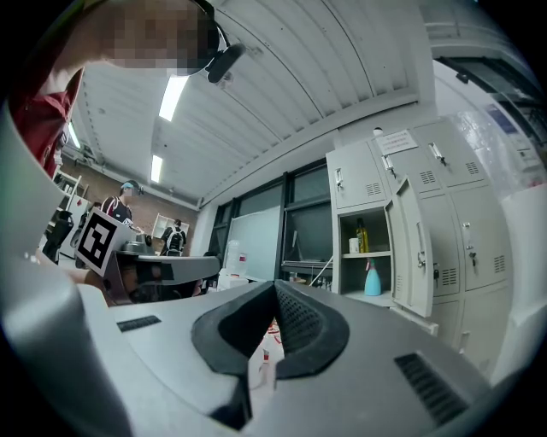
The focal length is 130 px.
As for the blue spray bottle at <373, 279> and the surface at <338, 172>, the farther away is the surface at <338, 172>.
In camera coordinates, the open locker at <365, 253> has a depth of 55 cm.
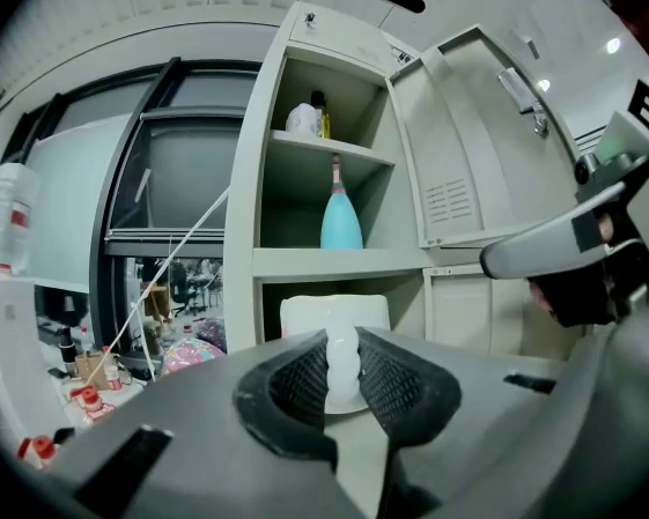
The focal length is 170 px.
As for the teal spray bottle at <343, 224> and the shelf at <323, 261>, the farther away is the teal spray bottle.
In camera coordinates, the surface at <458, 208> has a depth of 21 cm.
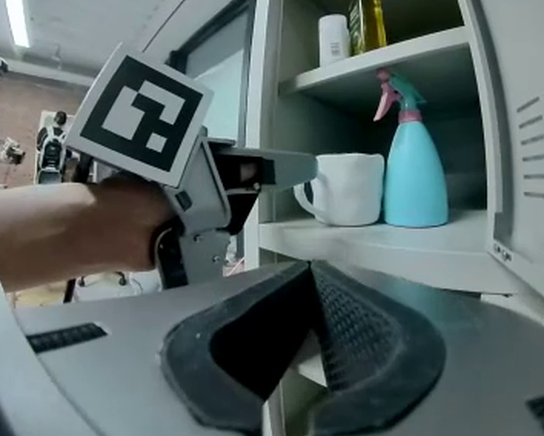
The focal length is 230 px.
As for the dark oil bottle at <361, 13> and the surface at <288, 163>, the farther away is the dark oil bottle at <361, 13>.
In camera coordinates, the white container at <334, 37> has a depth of 24 cm.
